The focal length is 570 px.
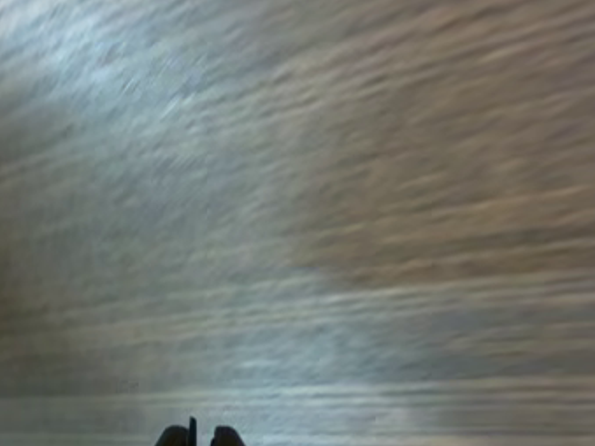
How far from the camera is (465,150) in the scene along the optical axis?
0.312ft

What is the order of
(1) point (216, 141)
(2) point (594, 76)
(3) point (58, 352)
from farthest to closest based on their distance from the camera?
1. (3) point (58, 352)
2. (1) point (216, 141)
3. (2) point (594, 76)

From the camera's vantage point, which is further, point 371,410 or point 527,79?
point 371,410

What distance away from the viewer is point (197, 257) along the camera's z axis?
4.65 inches

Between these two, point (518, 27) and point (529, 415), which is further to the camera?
point (529, 415)

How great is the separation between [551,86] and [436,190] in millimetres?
22

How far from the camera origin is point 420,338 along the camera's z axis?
0.358ft

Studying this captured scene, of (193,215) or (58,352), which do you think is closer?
(193,215)

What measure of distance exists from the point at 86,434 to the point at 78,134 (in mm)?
87

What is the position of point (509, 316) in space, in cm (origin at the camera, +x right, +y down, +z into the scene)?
(3.5, 1.6, 10.2)

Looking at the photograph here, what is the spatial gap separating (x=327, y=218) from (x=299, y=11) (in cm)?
3.6

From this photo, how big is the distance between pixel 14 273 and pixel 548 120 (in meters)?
0.122

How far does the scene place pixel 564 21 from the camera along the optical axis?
86mm

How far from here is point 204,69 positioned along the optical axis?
10.3cm

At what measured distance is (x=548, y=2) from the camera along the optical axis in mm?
85

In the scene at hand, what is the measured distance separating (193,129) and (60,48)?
0.109 feet

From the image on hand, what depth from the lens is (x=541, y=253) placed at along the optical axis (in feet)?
0.319

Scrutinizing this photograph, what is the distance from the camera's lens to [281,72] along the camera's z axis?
99mm

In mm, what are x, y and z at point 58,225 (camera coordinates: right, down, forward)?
(-56, 0, 127)

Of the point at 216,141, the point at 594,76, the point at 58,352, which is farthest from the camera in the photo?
the point at 58,352

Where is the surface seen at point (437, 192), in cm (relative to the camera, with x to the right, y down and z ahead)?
(2.2, -0.5, 9.9)

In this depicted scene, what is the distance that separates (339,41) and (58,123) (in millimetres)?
62

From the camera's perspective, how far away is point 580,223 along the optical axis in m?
0.094
